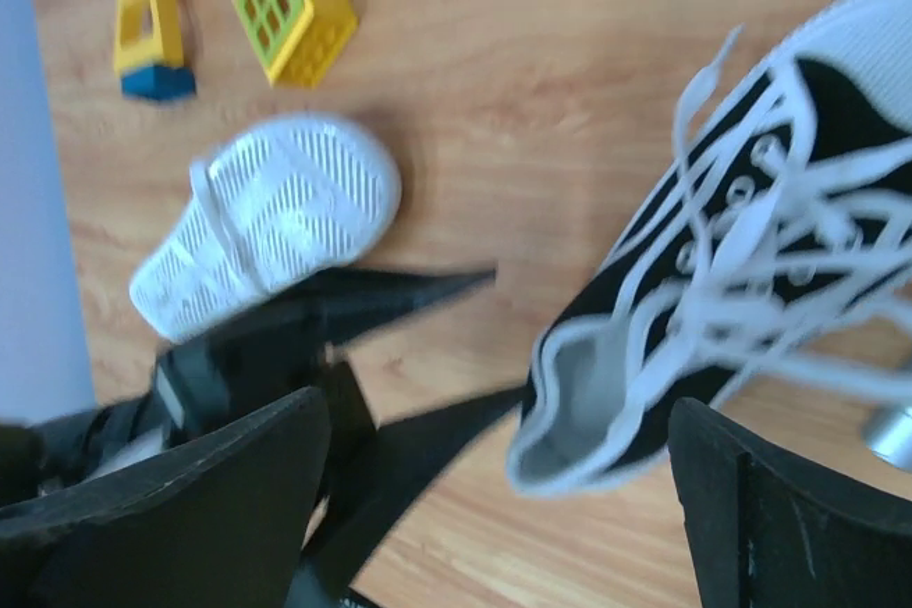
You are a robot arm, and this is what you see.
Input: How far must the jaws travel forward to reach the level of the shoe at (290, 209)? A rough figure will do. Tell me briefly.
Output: About 8 inches, forward only.
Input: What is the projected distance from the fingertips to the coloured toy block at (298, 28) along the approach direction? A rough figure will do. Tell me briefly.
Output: The coloured toy block at (298, 28): 11 inches.
